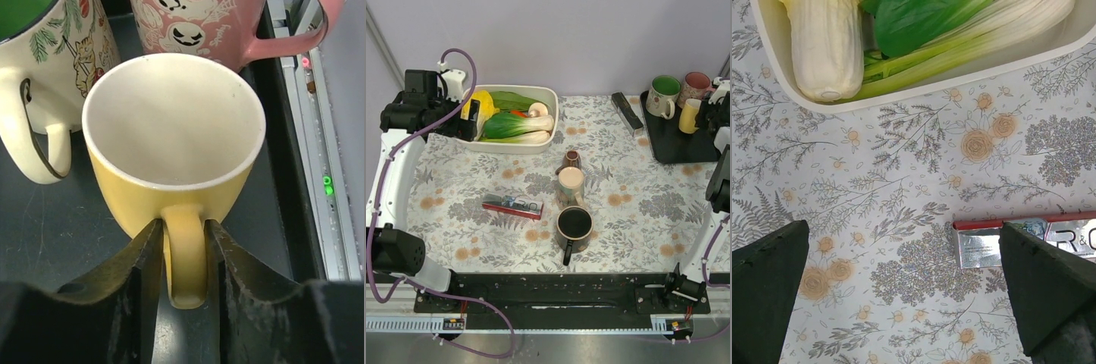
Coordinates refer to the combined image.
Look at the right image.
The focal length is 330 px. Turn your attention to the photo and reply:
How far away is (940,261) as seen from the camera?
423 mm

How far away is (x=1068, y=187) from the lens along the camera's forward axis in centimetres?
41.2

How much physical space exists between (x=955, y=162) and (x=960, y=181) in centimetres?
2.4

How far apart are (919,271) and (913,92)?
0.227m

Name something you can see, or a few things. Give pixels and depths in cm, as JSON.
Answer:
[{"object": "red-and-silver rectangular box", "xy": [977, 242], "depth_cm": 37.7}]

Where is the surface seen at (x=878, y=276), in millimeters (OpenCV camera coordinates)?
(-47, 124, 427)

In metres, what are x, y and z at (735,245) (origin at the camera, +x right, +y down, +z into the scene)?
(-0.242, 0.086, 0.431)

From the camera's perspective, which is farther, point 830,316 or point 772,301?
point 830,316

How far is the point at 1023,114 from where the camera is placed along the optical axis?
0.409 meters

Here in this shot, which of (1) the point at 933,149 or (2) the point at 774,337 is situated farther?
(1) the point at 933,149

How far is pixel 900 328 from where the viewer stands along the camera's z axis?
430 mm

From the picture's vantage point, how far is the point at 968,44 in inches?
14.81

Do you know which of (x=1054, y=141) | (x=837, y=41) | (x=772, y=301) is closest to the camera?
(x=772, y=301)

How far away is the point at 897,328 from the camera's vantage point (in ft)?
1.410

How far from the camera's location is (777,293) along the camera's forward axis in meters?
0.112

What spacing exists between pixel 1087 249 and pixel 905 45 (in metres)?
0.304

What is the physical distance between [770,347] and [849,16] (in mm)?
319

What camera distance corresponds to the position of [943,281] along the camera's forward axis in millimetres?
424
